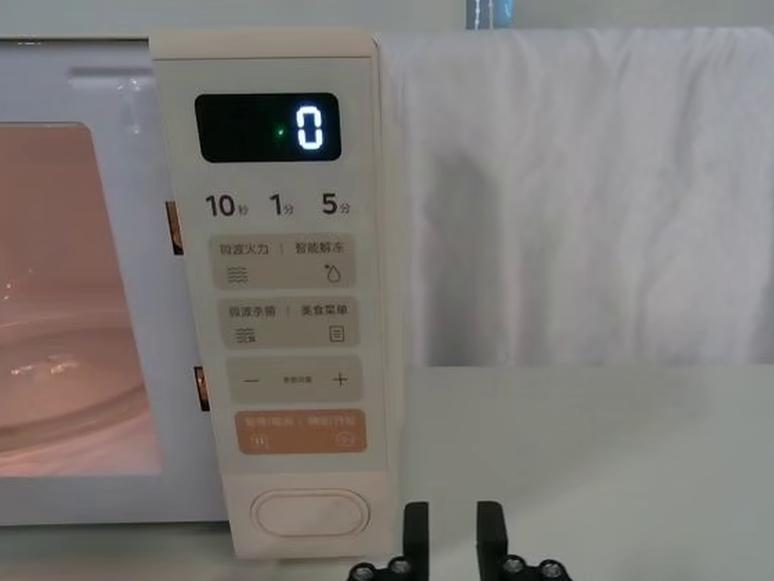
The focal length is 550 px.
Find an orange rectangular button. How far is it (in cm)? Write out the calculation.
Pixel: (299, 433)
Edge pixels: (237, 433), (365, 430)
Size in pixels = √((365 − 237)² + (433 − 430)²) = 128 px
True size ≈ 5.9 cm
Distance from the camera = focal length × true size ÷ size in pixels = 550 × 5.9 ÷ 128 = 25.4 cm
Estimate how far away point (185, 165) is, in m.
0.205
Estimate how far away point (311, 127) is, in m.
0.202
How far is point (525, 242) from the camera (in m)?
0.566
